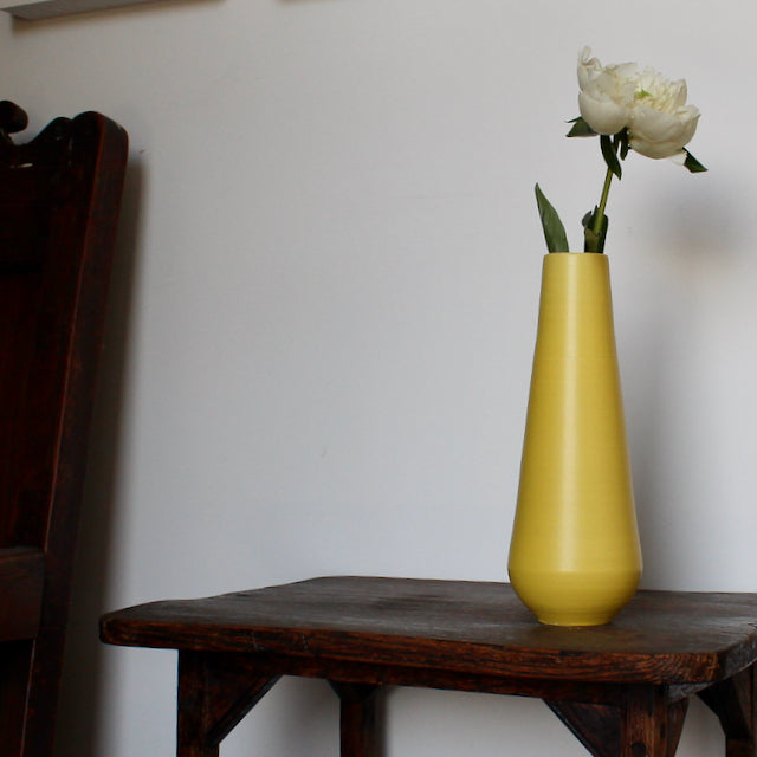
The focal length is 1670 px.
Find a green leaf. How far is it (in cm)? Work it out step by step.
Pixel: (551, 224)
Opposite edges: (536, 185), (561, 251)
Span in pixels = sqrt((561 - 536)^2 + (251 - 185)^2) = 71 px
True span ≈ 6.7 cm
Distance from the camera = focal length * true span / span in pixels = 1670 * 6.7 / 71 = 157.6 cm
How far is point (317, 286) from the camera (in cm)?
204.3
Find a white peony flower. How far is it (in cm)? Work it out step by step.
Pixel: (636, 107)
Opposite edges: (578, 72), (691, 138)
Span in pixels = sqrt((691 - 578)^2 + (138 - 72)^2) = 131 px
True span ≈ 11.8 cm
Distance from the camera = focal length * true span / span in pixels = 1670 * 11.8 / 131 = 150.4 cm
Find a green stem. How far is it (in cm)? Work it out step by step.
Pixel: (602, 204)
Opposite edges: (595, 233), (609, 169)
Span in pixels = sqrt((609 - 595)^2 + (233 - 169)^2) = 66 px
True span ≈ 6.1 cm
Distance from the camera = focal length * true span / span in pixels = 1670 * 6.1 / 66 = 154.3 cm
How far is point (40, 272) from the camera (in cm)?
204.0
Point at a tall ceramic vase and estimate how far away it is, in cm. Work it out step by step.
Pixel: (576, 455)
Opposite edges: (576, 253), (576, 622)
Span in pixels = 622 - 253 = 369 px
True span ≈ 33.6 cm
Distance from the camera = focal length * true span / span in pixels = 1670 * 33.6 / 369 = 152.1 cm
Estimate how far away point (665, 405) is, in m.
1.851
